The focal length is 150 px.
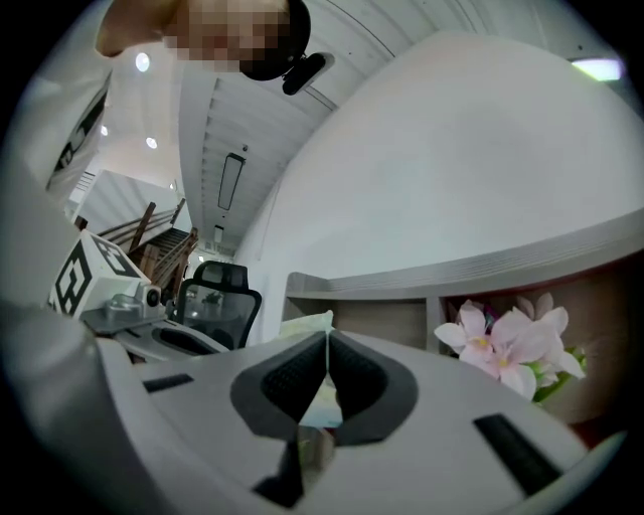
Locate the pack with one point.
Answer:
(308, 325)

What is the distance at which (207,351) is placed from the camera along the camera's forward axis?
0.102 meters

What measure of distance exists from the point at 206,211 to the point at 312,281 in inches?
148.98

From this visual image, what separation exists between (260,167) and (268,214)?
0.844 meters

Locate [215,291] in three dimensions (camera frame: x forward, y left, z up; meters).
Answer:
(0.813, 0.693, -0.226)

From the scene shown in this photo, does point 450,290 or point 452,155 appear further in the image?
point 452,155

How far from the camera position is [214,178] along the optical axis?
1.987 m

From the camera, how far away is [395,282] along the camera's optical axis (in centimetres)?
27.2

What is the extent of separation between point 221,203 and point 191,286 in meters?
1.856

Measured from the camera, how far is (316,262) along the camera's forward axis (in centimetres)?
53.8

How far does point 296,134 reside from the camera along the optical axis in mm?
1394

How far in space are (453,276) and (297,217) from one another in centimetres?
77.4

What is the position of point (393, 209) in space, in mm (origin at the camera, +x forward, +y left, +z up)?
(340, -162, 109)

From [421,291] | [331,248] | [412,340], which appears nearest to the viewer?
[421,291]

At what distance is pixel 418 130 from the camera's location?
32.6cm

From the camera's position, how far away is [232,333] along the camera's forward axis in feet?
2.377

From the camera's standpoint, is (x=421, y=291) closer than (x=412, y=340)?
Yes

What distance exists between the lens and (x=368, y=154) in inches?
18.94
